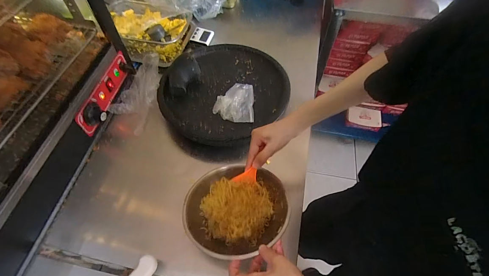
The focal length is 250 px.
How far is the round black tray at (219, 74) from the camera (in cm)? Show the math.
Edges: (156, 95), (290, 95)
True size ~ 35.5 cm
Size in the image = 290 - 156 = 134 px
Depth = focal length * true size / size in the image = 250 * 35.5 / 134 = 66.2 cm
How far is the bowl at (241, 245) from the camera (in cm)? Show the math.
Edges: (181, 214), (289, 214)
True size ~ 20.2 cm
Size in the image = 289 - 181 = 108 px
Depth = focal length * true size / size in the image = 250 * 20.2 / 108 = 46.8 cm
